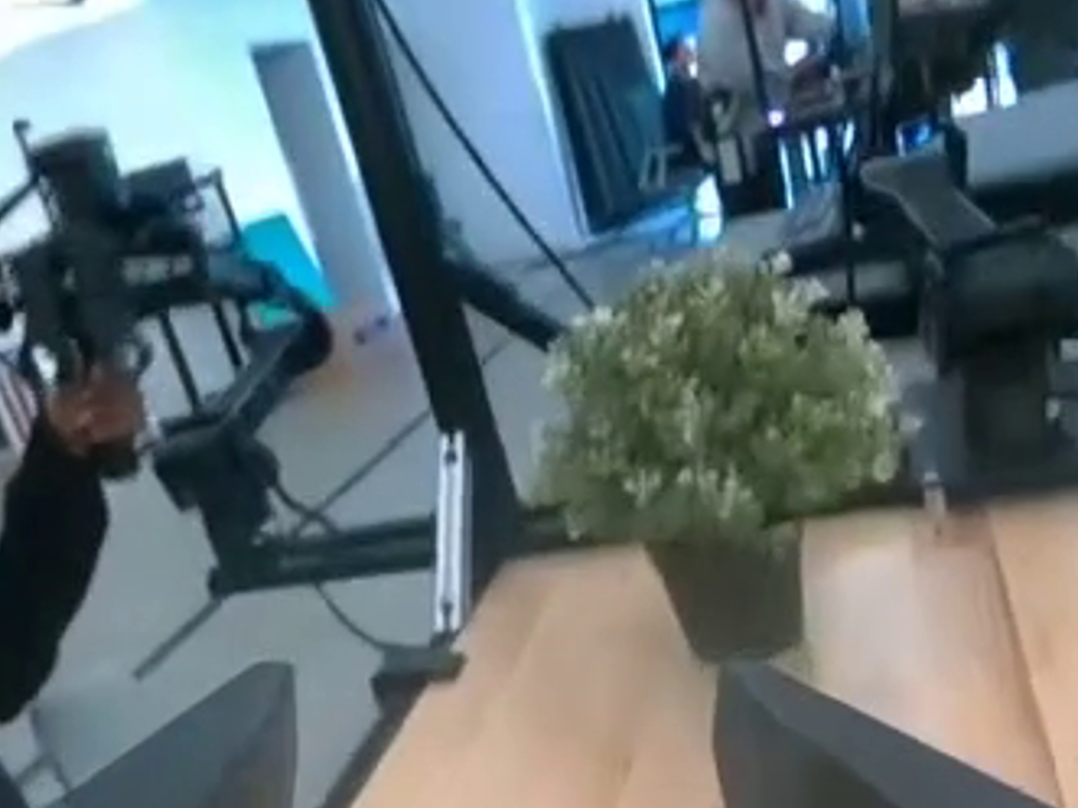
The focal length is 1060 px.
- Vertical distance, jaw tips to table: 10.5 inches.
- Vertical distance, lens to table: 12.6 inches.
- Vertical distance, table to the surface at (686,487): 5.1 inches.
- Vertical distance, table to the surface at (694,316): 7.8 inches.
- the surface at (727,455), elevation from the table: 5.4 inches.
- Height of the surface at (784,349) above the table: 6.8 inches.
